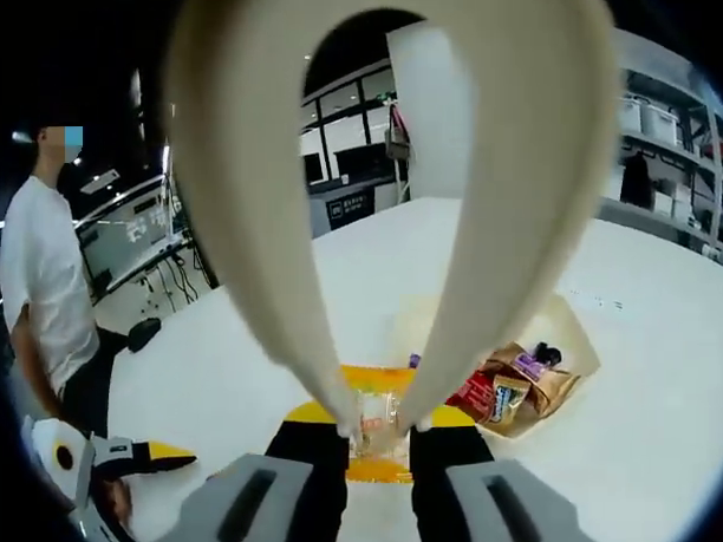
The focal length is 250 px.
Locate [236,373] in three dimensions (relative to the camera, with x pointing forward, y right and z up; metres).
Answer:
(0.254, -0.151, -0.120)

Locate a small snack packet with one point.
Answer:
(373,426)

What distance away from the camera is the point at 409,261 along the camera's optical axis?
448mm

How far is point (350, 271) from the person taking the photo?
1.496 ft

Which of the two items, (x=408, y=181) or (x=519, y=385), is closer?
(x=519, y=385)

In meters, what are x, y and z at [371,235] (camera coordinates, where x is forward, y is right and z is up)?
(0.621, 0.025, 0.089)

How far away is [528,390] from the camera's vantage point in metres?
0.126

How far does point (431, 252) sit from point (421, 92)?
2294 millimetres

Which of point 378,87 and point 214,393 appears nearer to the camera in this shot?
point 214,393

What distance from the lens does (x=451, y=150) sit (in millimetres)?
2034

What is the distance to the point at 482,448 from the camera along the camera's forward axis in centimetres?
5.9

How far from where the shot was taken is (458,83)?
167.9 centimetres

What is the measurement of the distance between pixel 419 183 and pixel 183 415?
101.86 inches

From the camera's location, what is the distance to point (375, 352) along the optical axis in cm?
25.5

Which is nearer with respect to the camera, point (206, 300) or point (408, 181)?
point (206, 300)

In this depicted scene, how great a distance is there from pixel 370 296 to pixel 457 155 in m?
2.192

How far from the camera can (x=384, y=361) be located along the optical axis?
9.50 inches

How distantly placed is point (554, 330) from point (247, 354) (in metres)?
0.368
